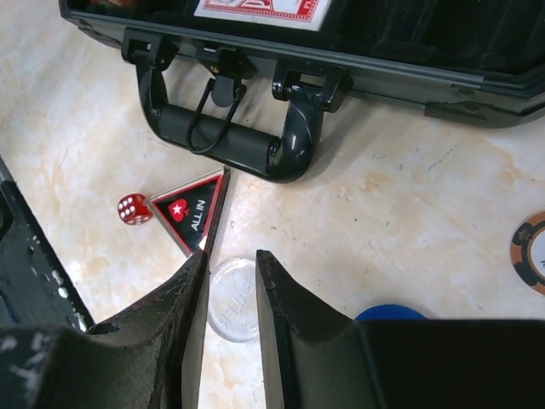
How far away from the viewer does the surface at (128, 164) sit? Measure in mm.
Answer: 279
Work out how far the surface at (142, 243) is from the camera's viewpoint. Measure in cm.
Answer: 26.1
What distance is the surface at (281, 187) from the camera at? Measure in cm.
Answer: 22.6
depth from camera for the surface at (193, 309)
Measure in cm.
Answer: 10.2
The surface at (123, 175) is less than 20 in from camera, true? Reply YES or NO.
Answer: YES
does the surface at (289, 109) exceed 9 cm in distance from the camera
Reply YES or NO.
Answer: YES
